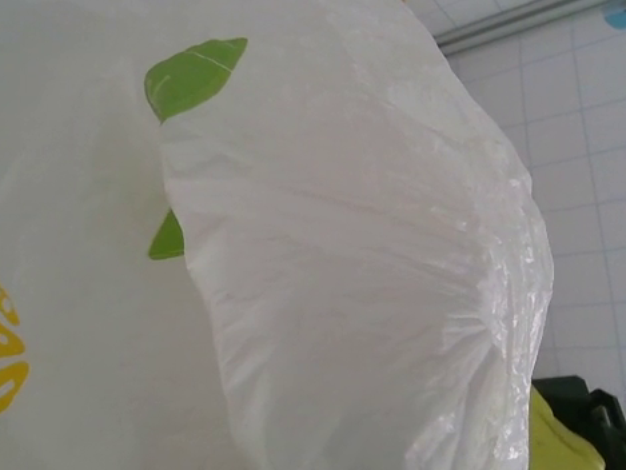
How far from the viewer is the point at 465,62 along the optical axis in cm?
87.8

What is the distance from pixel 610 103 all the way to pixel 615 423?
603 millimetres

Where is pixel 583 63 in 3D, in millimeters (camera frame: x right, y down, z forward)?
(403, -254, 785)

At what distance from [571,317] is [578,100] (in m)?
0.322

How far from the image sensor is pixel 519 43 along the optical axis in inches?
32.84

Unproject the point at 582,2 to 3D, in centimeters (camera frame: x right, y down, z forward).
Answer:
(38.9, -33.5, 76.7)

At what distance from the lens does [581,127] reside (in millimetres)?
781

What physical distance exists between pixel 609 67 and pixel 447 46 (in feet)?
0.797

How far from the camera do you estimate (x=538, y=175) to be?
2.642 feet

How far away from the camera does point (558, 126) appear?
0.797 m

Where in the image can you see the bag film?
[333,282]

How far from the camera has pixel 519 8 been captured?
0.809 meters

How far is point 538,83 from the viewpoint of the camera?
2.679 ft

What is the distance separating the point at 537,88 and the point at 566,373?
43.6 centimetres

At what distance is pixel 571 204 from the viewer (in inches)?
30.64
